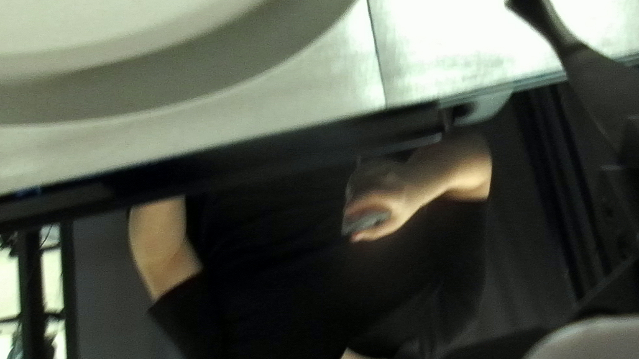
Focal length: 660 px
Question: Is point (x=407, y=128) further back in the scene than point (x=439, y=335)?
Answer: No.

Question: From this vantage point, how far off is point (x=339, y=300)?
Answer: The distance from the camera to point (x=339, y=300) is 105.9cm.

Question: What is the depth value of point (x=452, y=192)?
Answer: From the viewpoint of this photo, point (x=452, y=192) is 113.4cm away.

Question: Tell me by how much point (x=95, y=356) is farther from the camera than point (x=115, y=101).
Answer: The front-to-back separation from point (x=115, y=101) back to point (x=95, y=356) is 202.6cm.

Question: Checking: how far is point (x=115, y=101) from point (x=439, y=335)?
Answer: distance from point (x=115, y=101) to point (x=439, y=335) is roughly 82.9cm

